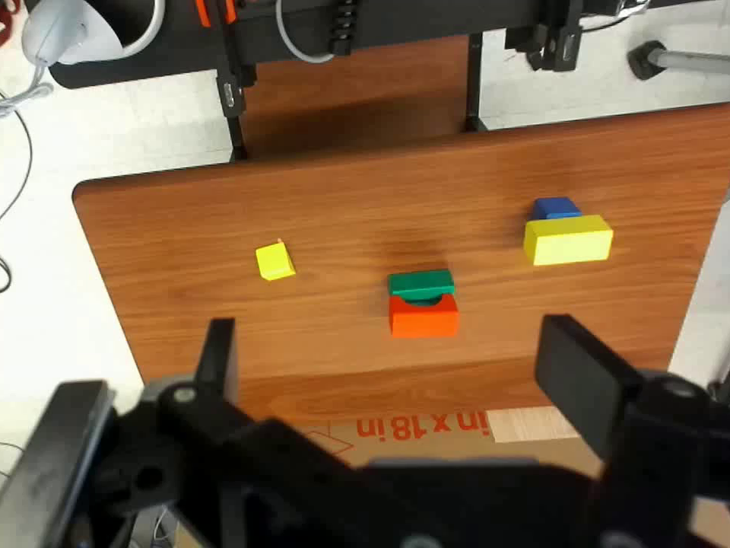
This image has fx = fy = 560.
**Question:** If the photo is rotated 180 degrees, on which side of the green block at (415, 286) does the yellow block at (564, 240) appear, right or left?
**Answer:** left

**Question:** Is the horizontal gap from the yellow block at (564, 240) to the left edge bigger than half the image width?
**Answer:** yes

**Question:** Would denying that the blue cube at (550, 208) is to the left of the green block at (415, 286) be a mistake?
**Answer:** no

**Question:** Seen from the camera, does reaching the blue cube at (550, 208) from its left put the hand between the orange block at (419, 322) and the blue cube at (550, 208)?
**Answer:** yes

